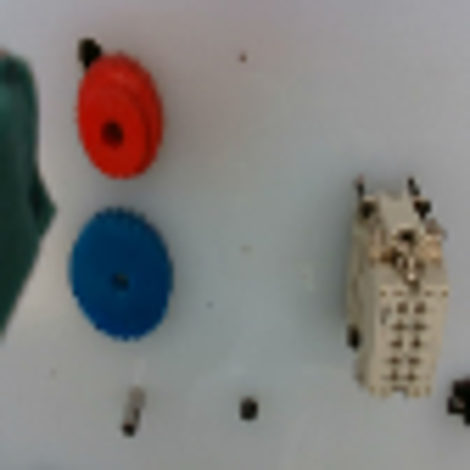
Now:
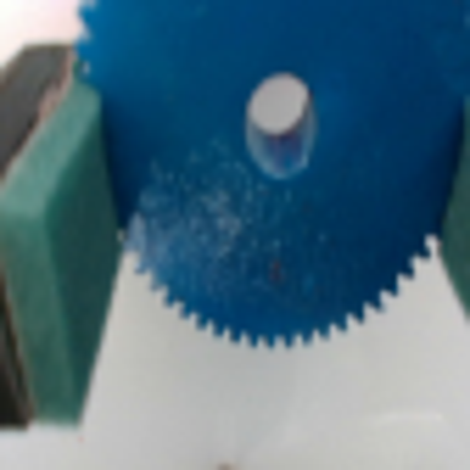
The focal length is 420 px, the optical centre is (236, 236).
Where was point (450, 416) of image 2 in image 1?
out of view
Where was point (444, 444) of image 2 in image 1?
out of view
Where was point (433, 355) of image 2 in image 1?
out of view
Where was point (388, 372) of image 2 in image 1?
out of view
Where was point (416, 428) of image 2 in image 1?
out of view
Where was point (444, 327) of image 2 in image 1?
out of view
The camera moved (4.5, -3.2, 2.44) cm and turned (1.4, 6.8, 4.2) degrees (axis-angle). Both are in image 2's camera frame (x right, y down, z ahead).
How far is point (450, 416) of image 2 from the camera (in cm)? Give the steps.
Match in image 1: out of view, so can't triangulate
Depth by eye ≈ 24.2 cm
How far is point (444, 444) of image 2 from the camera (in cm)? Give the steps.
Match in image 1: out of view, so can't triangulate
Depth by eye ≈ 24.5 cm
